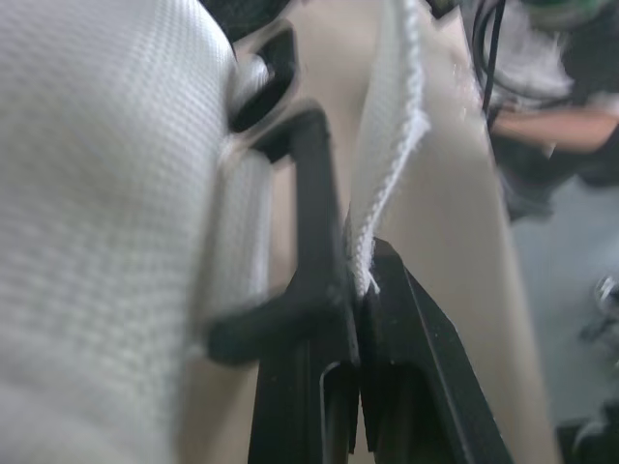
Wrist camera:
Find the distance between the spot at (51, 288) and the camera. Measure in centimeters. Round it. Leave out the unit.
7
Compute the depth of the spot at (262, 161) in camera coordinates. Measure in centimeters. Round it. Leave out the unit.
10
i need the depth for the spot at (26, 284)
Measure in centimeters. Round it. Leave out the unit.
7
The spot at (353, 330) to the spot at (19, 347), how far? Measure in centimeters. Round it. Leave out the unit.
6
Report the point-to-point distance between the spot at (28, 377) and the spot at (262, 161). Measure in centimeters. Round it. Leave out the unit.
7
How much is the distance from the spot at (338, 280) to the spot at (51, 288)? Measure in centimeters. Round it. Leave out the unit.
5
I'd like the distance from the camera to the spot at (338, 280). Measure in centimeters. Round it. Leave out the unit.
6
